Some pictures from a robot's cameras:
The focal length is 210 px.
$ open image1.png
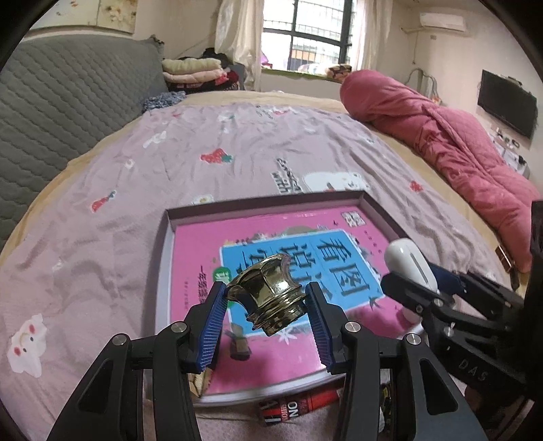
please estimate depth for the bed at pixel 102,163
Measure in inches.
About 15.4 inches
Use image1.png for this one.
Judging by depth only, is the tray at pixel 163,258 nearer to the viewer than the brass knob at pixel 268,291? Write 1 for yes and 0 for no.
0
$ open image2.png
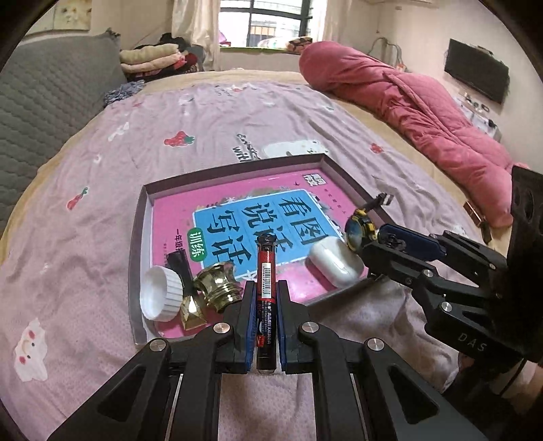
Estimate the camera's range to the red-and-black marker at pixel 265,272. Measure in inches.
About 4.6 inches
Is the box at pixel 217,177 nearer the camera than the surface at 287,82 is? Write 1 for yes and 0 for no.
1
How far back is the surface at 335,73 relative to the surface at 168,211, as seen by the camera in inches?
About 18.2 inches
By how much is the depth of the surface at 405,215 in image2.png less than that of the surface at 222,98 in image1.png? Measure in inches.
31.1 inches
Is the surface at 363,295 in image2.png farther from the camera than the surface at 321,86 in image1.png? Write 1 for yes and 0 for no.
0
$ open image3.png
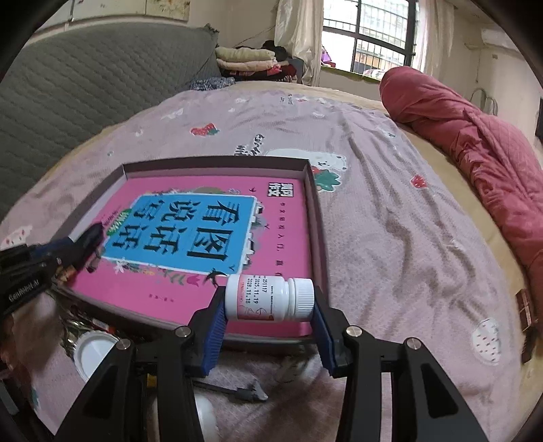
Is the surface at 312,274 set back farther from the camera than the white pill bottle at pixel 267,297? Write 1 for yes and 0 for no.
1
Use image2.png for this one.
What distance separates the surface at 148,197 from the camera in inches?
About 10.5 inches
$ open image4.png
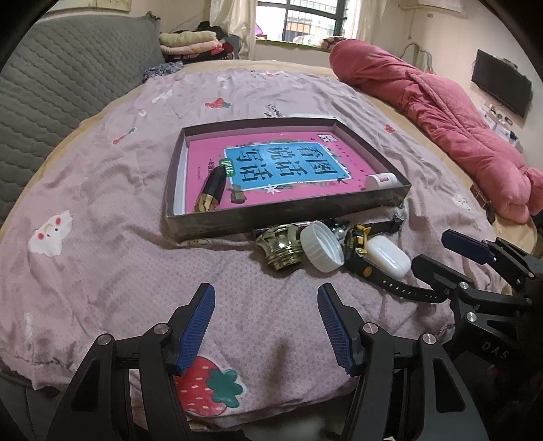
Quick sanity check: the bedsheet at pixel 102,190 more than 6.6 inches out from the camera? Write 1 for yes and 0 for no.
1
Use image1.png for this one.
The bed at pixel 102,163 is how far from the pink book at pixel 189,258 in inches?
About 16.8 inches
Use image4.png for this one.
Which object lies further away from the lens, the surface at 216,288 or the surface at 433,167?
The surface at 433,167
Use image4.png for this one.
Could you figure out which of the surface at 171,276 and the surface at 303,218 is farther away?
The surface at 303,218
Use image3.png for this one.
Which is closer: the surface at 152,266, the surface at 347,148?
The surface at 152,266
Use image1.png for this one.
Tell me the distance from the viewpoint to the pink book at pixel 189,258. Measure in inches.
About 9.1 inches
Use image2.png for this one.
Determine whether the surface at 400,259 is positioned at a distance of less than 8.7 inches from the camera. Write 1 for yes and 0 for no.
1
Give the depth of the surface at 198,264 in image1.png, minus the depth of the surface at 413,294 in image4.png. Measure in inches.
2.4 inches
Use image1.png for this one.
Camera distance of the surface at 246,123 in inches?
About 23.2 inches
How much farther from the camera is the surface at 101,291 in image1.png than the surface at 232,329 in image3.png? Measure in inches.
2.3 inches
